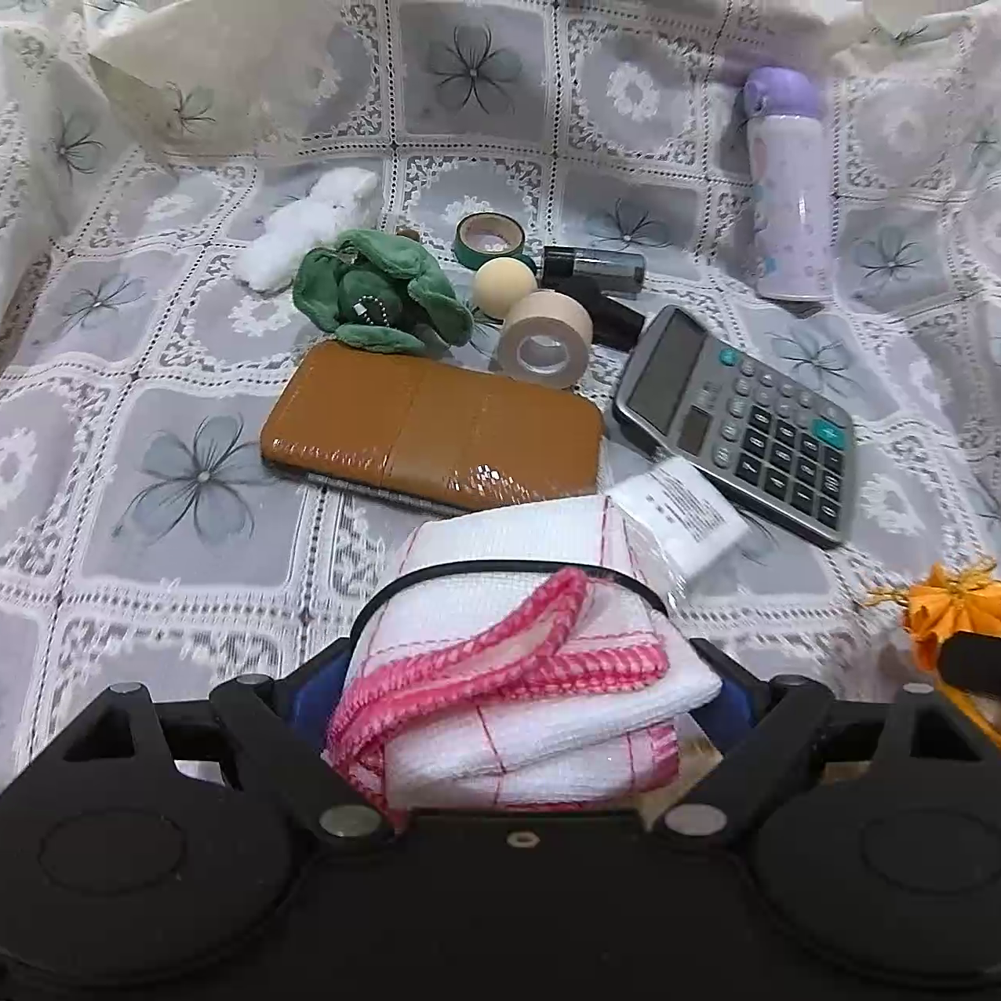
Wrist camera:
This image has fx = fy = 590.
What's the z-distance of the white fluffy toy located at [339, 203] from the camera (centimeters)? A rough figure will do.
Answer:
The white fluffy toy located at [339, 203] sits about 32 cm away.
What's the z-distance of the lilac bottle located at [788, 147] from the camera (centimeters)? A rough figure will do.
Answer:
The lilac bottle located at [788, 147] sits about 34 cm away.
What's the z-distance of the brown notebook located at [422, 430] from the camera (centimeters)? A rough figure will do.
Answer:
The brown notebook located at [422, 430] sits about 25 cm away.
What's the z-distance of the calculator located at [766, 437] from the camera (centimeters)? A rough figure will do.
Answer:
The calculator located at [766, 437] sits about 30 cm away.
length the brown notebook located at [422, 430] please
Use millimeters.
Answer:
It's about 148 mm long.
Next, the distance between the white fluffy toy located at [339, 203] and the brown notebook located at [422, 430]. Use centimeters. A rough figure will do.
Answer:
I get 19 cm.
